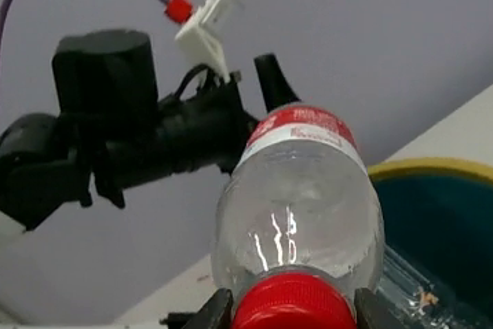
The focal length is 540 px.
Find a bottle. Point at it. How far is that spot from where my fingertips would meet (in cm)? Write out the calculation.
Where the fingertips would meet: at (296, 283), depth ≈ 14.9 cm
Bottle: at (298, 242), depth ≈ 15.5 cm
Forward = object depth - fingertip depth = 15.5 - 14.9 = 0.6 cm
Right of the fingertips ≈ 0.0 cm
Down from the fingertips ≈ -1.1 cm
Distance = √(forward² + right² + down²) = √(0.6² + 0.0² + (-1.1)²) = 1.3 cm
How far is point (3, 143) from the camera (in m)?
0.40
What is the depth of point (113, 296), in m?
0.87
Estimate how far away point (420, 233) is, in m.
0.43
